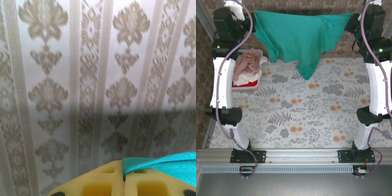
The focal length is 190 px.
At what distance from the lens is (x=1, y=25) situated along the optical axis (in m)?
0.297

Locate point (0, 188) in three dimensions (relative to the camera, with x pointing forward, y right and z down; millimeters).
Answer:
(444, -215, 202)

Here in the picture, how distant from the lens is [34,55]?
1.069 feet

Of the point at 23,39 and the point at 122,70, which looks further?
the point at 122,70

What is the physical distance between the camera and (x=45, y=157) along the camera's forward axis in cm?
43.1

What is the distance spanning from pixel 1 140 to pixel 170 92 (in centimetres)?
36.5

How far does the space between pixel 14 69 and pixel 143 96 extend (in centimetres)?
25.1

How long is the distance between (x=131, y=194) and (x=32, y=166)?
16.63 inches

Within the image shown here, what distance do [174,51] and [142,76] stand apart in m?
0.082

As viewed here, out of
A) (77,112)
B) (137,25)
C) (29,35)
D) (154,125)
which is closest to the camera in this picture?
(29,35)

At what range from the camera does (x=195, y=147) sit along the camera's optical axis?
53.8 cm

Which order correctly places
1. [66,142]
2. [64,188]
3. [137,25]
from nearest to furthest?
[64,188]
[137,25]
[66,142]

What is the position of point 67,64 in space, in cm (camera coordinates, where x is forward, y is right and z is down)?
(34.4, -5.2, -5.9)

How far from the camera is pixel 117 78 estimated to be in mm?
375

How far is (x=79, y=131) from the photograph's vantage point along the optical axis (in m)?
0.417

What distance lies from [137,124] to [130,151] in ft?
0.277

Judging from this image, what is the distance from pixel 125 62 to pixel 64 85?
0.121m

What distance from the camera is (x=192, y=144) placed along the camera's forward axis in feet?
1.727

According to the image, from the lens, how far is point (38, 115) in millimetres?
380

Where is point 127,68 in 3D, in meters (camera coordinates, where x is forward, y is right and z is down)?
(0.370, 0.058, -0.057)

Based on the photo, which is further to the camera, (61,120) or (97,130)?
(97,130)

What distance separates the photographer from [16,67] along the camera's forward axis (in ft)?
1.080

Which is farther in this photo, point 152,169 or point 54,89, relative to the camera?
point 54,89
